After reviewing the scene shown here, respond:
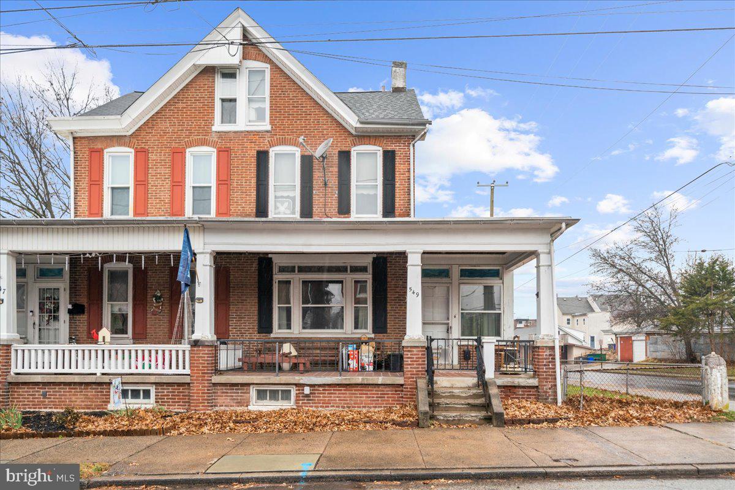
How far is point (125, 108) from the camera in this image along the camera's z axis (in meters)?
16.3

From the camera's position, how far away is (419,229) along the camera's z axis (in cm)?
1272

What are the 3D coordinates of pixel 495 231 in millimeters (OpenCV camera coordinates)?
(2748, -297, 12703)

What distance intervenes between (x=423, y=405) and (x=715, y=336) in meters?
29.0

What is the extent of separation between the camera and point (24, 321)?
1579cm

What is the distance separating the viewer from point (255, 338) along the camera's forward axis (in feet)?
49.2

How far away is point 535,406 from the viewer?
39.1 ft

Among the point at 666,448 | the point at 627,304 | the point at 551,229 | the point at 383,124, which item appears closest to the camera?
the point at 666,448

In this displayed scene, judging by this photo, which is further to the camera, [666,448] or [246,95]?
[246,95]

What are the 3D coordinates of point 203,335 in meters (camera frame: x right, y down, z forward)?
(-3.48, 1.91, 12.48)

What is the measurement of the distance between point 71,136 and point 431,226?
9899mm

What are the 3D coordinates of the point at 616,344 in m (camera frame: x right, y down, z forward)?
(25.41, 10.16, 60.25)

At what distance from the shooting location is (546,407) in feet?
39.0

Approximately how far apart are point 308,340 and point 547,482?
7.85m

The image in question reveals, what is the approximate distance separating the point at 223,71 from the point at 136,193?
390cm

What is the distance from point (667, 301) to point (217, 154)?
35.2 m

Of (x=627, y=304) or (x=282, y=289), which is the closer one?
(x=282, y=289)

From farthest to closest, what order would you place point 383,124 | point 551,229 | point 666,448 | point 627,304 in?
1. point 627,304
2. point 383,124
3. point 551,229
4. point 666,448

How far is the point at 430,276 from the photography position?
15875 mm

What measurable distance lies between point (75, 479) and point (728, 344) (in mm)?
34861

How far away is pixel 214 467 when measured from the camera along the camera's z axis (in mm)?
8562

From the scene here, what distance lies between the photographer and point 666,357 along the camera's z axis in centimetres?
4106

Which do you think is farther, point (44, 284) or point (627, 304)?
point (627, 304)
